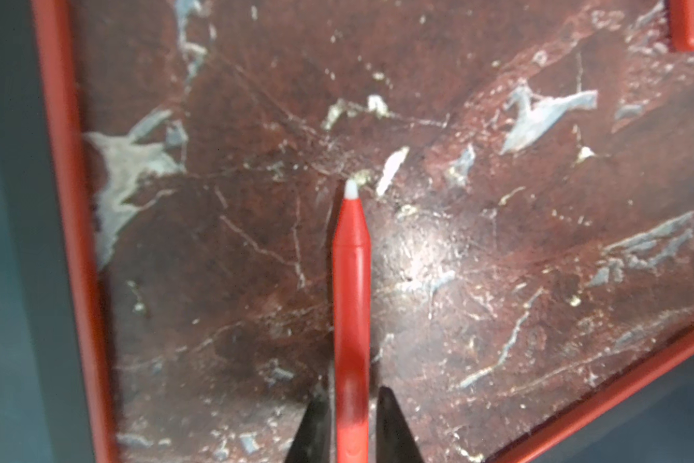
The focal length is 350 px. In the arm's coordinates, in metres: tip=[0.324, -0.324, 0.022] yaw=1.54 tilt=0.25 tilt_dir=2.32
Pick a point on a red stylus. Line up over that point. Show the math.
Red stylus: pixel (350, 246)
Where the gripper would land: (351, 401)
Error right in the image ≈ 0.000 m
Error up in the image ≈ 0.044 m
Image right, in the arm's axes = (cos(yaw), sin(yaw)) = (cos(1.54), sin(1.54)) = (0.031, 1.000)
Image up, in the arm's axes = (-sin(yaw), cos(yaw)) = (-1.000, 0.031)
Move = error right · image right + error up · image up = 0.000 · (0.031, 1.000) + 0.044 · (-1.000, 0.031) = (-0.044, 0.001) m
Target = tip + move = (0.324, -0.324) + (-0.044, 0.001) = (0.280, -0.323) m
Length of the move = √((-0.044)² + 0.001²) = 0.044 m
Lined up already (within 0.02 m)? 0.044 ≥ 0.02, so no
